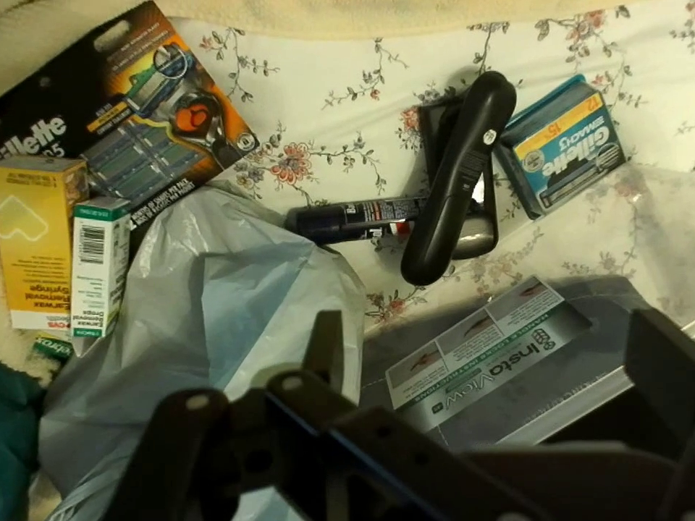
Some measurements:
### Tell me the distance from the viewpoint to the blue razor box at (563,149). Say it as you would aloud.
forty-six centimetres

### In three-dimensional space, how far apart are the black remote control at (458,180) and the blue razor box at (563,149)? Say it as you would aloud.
ten centimetres

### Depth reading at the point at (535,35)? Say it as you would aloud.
forty-five centimetres

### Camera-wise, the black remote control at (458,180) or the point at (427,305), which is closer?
the black remote control at (458,180)

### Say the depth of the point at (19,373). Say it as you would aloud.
forty-eight centimetres

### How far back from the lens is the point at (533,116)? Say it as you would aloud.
forty-six centimetres

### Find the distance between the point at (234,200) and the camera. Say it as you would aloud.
forty-four centimetres

